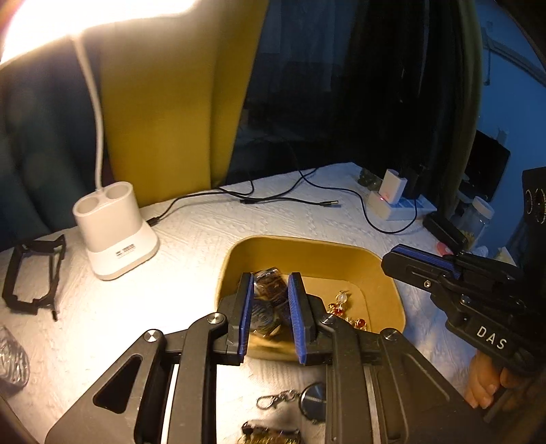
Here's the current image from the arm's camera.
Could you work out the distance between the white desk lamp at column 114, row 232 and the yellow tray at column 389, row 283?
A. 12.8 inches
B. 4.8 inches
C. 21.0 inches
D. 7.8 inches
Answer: A
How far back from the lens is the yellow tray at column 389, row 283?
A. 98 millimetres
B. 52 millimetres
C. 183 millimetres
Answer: C
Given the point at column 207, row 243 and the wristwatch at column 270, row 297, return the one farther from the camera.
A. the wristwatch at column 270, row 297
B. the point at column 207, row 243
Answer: B
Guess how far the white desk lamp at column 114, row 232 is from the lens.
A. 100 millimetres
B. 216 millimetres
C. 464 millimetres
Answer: B
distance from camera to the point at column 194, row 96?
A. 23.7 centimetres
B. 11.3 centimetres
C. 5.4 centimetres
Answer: A
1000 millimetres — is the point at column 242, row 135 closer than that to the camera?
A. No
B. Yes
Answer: B
